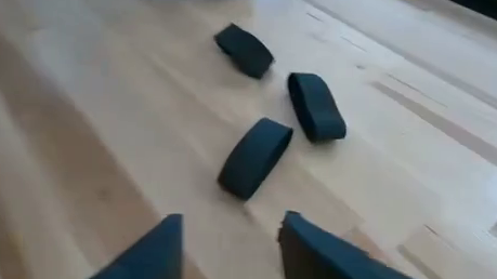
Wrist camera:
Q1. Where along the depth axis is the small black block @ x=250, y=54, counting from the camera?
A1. 25.4 cm

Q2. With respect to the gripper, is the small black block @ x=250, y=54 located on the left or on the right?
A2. right

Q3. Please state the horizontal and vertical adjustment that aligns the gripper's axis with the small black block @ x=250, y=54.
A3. right 2.4 cm / up 4.4 cm

